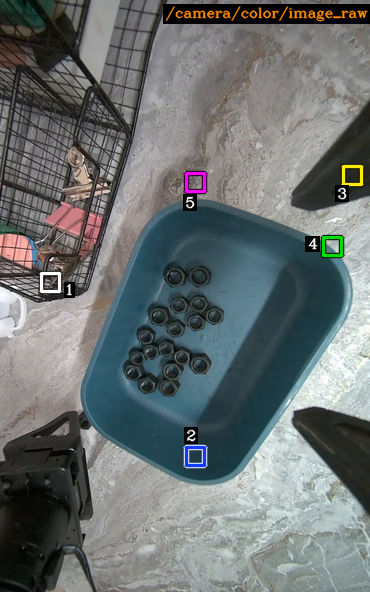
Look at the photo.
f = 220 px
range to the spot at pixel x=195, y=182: 9 inches
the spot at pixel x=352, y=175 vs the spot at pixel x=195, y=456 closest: the spot at pixel x=352, y=175
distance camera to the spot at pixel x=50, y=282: 9 inches
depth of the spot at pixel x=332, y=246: 9 inches
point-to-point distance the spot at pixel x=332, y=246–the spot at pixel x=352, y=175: 7 inches
